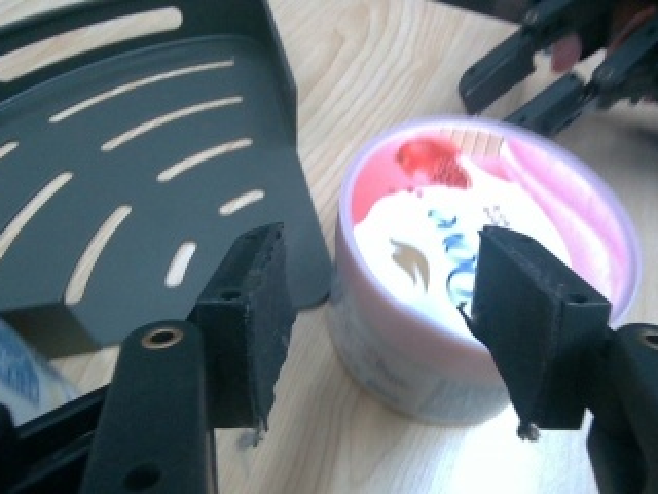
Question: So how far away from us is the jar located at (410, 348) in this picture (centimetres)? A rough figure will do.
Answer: I'd say 13 centimetres.

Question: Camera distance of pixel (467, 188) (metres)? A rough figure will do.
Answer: Approximately 0.15 metres.

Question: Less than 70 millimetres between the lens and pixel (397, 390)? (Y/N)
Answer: N

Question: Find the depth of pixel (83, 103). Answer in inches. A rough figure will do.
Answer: Depth: 11 inches.

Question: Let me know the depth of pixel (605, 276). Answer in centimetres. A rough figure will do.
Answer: Looks like 13 centimetres.

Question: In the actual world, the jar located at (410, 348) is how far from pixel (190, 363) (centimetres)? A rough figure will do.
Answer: Around 8 centimetres.

